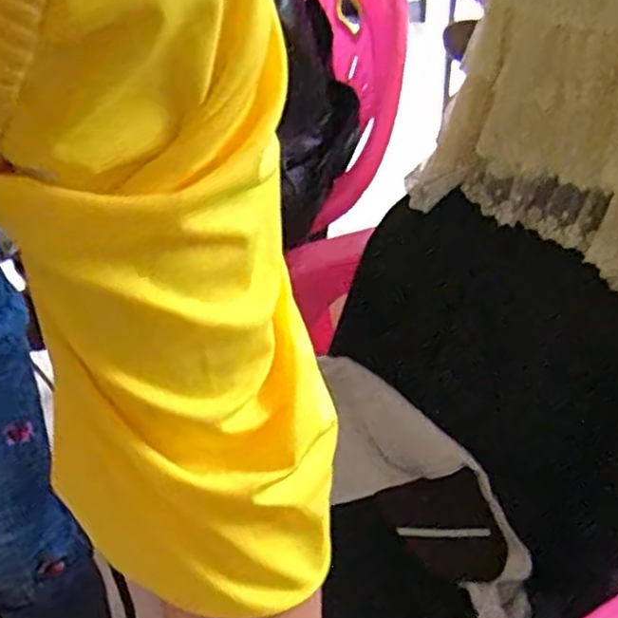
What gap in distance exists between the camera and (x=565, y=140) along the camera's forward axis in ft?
1.874

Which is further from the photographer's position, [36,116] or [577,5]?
[577,5]

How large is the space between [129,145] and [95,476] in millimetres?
162

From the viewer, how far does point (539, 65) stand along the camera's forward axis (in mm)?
571

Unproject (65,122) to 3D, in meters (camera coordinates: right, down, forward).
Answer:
(-0.067, -0.052, 0.212)

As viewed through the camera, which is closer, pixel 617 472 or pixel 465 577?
pixel 617 472

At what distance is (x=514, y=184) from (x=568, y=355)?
0.176 meters

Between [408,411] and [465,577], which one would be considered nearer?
[465,577]

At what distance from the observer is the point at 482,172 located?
67.2 centimetres

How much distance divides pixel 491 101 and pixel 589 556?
1.453ft

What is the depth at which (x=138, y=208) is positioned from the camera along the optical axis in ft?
0.753

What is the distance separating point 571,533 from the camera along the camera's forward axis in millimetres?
637

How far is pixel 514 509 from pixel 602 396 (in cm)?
16.0

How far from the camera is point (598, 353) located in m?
0.606

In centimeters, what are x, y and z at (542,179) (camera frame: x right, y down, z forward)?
(22.3, -12.2, 62.9)

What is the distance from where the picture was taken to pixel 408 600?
0.677 m

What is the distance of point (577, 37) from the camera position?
0.537 metres

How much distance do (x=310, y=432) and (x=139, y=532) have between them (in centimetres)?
8.6

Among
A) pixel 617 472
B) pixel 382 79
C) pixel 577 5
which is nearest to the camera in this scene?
pixel 577 5

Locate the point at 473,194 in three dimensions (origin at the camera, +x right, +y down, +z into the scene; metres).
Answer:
(0.174, -0.119, 0.703)

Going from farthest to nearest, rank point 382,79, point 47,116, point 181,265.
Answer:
point 382,79 > point 181,265 > point 47,116

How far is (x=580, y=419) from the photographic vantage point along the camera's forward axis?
639 millimetres

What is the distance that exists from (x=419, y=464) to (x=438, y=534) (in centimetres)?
7.7
